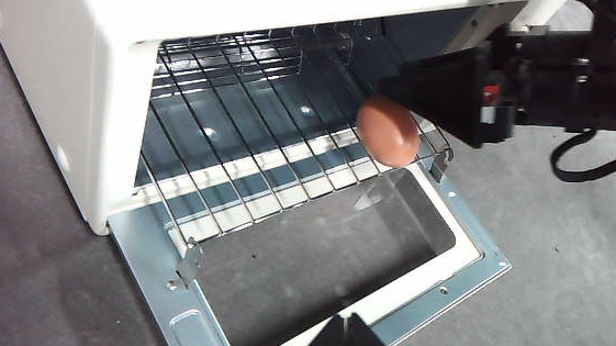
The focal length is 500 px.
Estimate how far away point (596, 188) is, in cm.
65.0
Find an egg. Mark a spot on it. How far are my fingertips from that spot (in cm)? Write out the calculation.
Where the fingertips would meet: pixel (350, 327), depth ≈ 12.3 cm
Egg: pixel (388, 132), depth ≈ 37.7 cm
Ahead = object depth − fingertip depth = 37.7 − 12.3 = 25.4 cm
Right of the fingertips ≈ 3.0 cm
Down from the fingertips ≈ -8.6 cm
Distance = √(ahead² + right² + down²) = √(25.4² + 3.0² + (-8.6)²) = 27.0 cm
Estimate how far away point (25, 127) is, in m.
0.370
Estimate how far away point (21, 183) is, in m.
0.348
